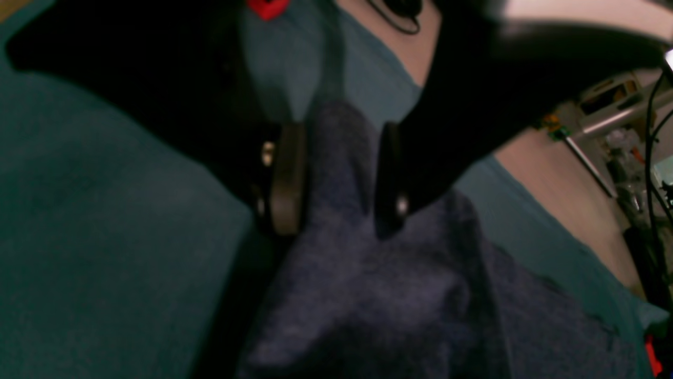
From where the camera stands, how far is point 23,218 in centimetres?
6.8

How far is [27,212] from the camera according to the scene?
6.9 centimetres

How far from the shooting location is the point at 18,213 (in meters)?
0.07

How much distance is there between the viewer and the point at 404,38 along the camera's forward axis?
280 mm

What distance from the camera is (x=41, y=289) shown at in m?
0.06
